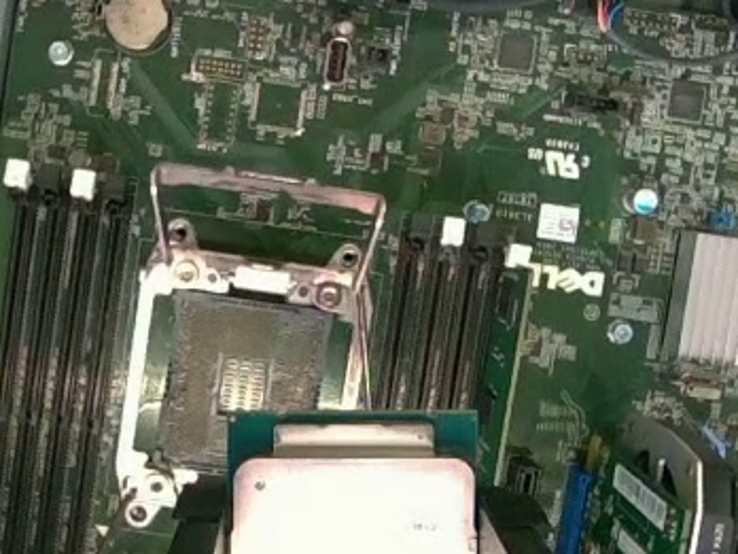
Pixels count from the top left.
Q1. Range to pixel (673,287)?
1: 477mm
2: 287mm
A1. 2

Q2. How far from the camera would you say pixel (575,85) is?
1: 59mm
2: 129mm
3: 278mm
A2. 3

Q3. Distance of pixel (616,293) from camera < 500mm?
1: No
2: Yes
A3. 2

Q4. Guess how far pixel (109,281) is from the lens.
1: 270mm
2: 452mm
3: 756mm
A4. 1

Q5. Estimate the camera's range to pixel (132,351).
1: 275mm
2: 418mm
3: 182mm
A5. 1

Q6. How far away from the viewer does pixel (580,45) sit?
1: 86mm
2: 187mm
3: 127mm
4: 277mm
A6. 4

